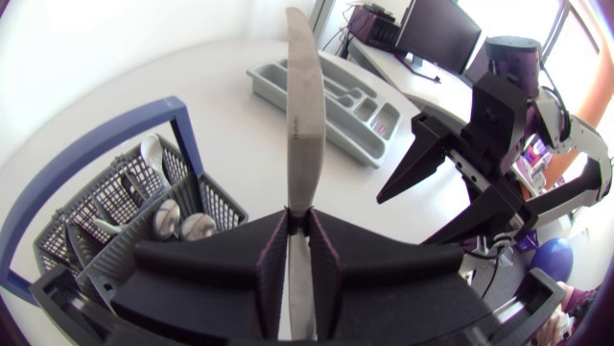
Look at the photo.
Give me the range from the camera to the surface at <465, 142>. 14.5 cm
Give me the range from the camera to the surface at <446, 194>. 45.8 cm
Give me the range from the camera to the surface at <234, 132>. 40.5 cm
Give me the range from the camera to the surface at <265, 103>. 48.8 cm
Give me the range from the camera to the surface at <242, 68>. 57.1 cm
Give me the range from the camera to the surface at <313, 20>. 75.6 cm
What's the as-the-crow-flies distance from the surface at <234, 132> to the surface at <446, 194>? 52.5 cm
